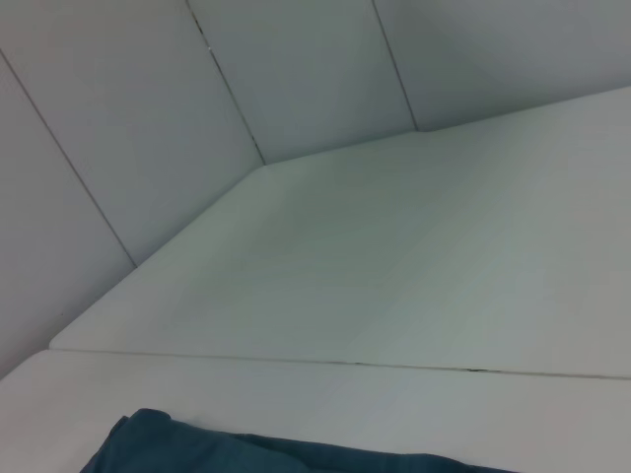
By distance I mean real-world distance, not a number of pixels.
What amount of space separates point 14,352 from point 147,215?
1.049ft

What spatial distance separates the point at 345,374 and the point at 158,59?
820 mm

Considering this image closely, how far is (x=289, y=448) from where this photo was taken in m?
0.474

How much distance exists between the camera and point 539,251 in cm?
58.0

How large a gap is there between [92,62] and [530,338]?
87.3cm

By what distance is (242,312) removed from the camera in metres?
0.733

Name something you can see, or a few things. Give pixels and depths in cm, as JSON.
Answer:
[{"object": "wall", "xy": [297, 70], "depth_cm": 113.3}, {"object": "shirt", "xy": [245, 453], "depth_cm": 49.6}]

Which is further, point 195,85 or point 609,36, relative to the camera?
point 195,85

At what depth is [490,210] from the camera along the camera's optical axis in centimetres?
69.4

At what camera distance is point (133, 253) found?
1.086 meters

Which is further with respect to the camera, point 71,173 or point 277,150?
point 277,150

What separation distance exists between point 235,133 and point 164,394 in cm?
73.6

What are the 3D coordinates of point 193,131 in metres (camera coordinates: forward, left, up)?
(1.187, 0.252, 0.214)

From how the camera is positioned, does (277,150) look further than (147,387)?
Yes

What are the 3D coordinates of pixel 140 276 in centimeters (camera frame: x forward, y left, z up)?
(101.2, 30.4, -6.2)

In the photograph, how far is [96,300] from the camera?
3.370ft

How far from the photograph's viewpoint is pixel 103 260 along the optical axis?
1040mm

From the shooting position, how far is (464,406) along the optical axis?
1.454ft
